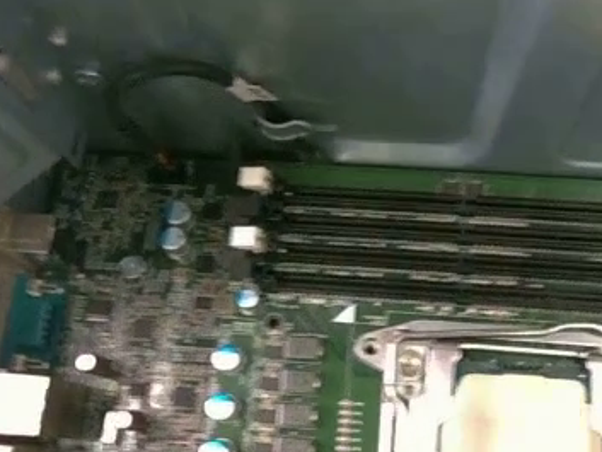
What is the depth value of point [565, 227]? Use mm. It's roughly 218 mm from the lens.
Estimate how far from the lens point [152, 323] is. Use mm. Depth: 225 mm.
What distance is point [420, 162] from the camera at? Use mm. Point [420, 162] sits about 235 mm away.
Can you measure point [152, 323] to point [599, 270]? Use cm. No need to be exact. Roughly 15 cm.
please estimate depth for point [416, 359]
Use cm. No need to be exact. The depth is 21 cm.
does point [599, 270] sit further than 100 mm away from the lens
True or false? true
